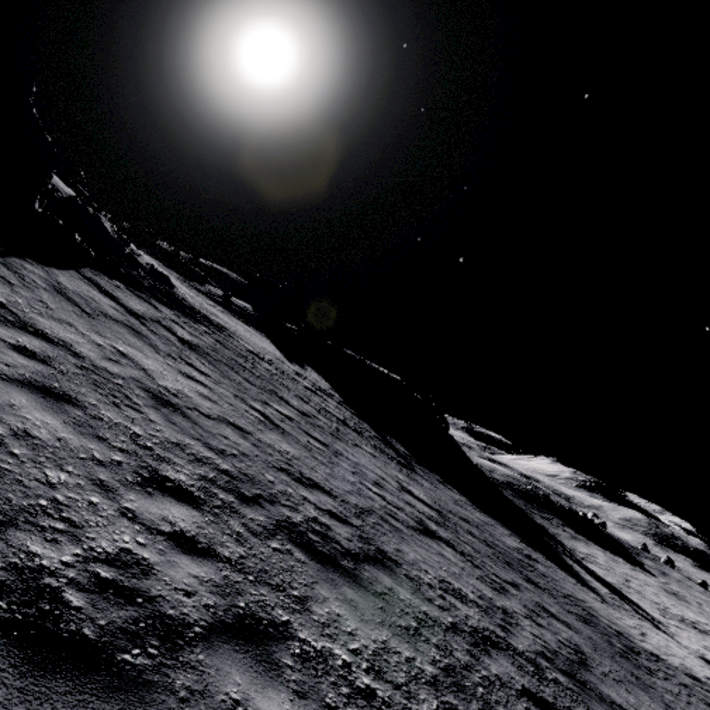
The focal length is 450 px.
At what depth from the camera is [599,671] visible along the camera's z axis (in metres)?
9.95

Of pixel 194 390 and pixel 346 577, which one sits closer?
pixel 346 577

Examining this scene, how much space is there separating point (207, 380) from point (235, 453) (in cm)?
416

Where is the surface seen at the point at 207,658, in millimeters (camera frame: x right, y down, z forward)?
(-1215, 2507, 3488)

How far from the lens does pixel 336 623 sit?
16.8 feet

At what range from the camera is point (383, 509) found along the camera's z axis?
10.9 meters

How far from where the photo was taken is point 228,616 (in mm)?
4093

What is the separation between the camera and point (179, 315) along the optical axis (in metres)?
18.0

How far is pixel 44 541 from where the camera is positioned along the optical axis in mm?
3538

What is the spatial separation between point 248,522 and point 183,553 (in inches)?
61.1

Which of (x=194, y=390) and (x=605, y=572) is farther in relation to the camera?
(x=605, y=572)

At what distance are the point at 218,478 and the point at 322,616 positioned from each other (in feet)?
8.67

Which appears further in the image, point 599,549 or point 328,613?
point 599,549

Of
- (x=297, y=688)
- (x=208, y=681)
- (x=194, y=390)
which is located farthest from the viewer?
(x=194, y=390)

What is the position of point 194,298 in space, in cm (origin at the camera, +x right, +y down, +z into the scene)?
(-973, -329, 2711)

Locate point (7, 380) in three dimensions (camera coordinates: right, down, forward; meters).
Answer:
(-4.40, 0.34, 5.50)

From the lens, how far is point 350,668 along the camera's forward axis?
4524 millimetres

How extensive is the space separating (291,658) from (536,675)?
561 cm

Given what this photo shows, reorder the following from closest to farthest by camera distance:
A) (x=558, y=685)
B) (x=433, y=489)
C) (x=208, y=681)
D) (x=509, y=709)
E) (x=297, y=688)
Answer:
(x=208, y=681)
(x=297, y=688)
(x=509, y=709)
(x=558, y=685)
(x=433, y=489)

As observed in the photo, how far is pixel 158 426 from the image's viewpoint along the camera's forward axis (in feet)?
23.2

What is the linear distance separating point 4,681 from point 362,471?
11.2 m

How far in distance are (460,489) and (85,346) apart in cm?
2097

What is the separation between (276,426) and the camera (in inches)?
465
